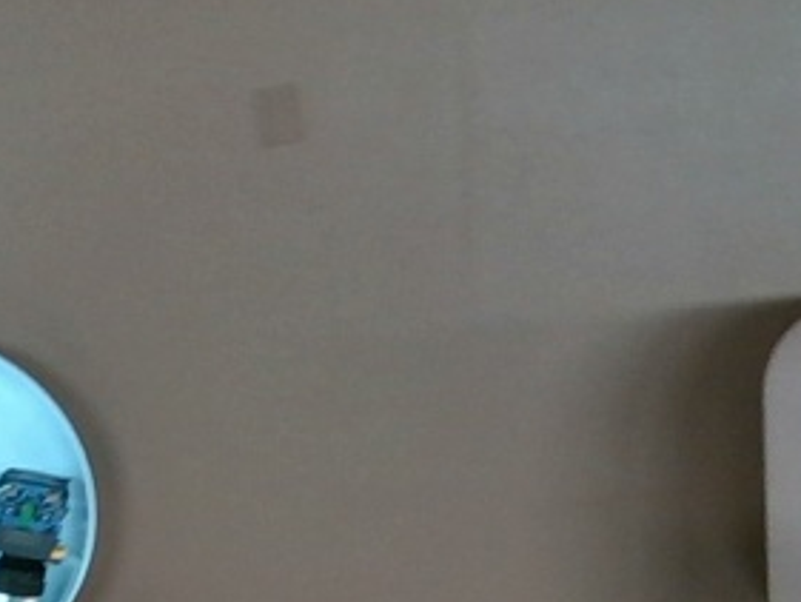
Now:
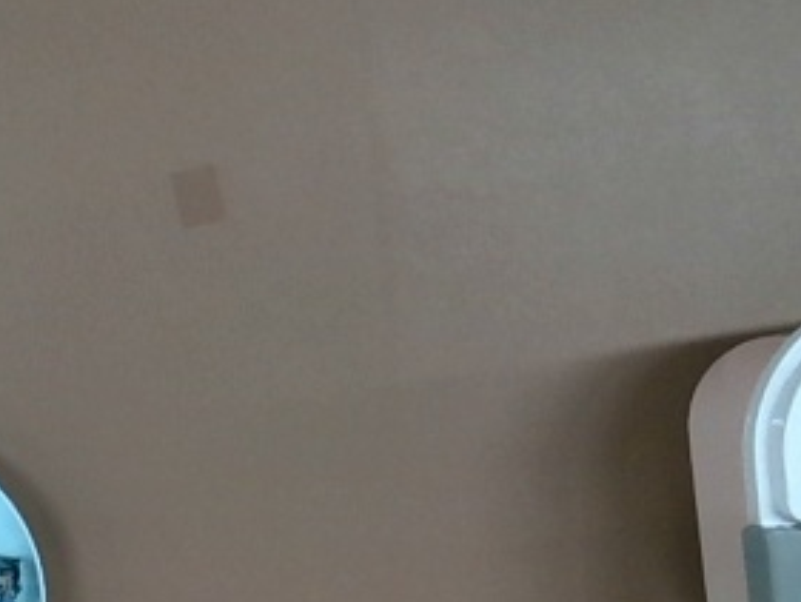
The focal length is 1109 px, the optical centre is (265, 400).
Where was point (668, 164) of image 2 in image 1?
[765, 114]
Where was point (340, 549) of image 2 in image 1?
[398, 490]
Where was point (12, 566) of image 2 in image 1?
[62, 485]
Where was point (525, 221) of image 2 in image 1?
[613, 164]
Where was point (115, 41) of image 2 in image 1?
out of view
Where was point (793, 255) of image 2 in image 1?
out of view
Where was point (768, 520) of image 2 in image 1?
out of view
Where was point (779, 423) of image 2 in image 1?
out of view
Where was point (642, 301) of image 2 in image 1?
[726, 255]
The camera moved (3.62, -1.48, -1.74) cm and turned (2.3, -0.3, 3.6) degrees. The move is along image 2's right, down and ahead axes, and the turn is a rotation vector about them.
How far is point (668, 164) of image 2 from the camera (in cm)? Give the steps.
In image 1: (765, 114)
Lens distortion: small
Corrected for the turn = (765, 114) rotated by (-2.3, 0.3, -3.6) degrees = (750, 130)
Shift in x = 750 - 668 = 82 px
Pixels from centre = 750 - 265 = 485 px
Depth = (focal length · move right - pixels from centre · move ahead) / shift = (1109 · 3.62 - 485 · (-1.74)) / 82 = (4014.58 - (-843.9)) / 82 = 4858.48 / 82 = 59.2 cm
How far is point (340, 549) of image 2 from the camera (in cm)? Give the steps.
In image 1: (398, 490)
Lens distortion: small
Corrected for the turn = (398, 490) rotated by (-2.3, 0.3, -3.6) degrees = (411, 526)
Shift in x = 411 - 340 = 71 px
Pixels from centre = 411 - 265 = 146 px
Depth = (focal length · move right - pixels from centre · move ahead) / shift = (1109 · 3.62 - 146 · (-1.74)) / 71 = (4014.58 - (-254.04)) / 71 = 4268.62 / 71 = 60.1 cm
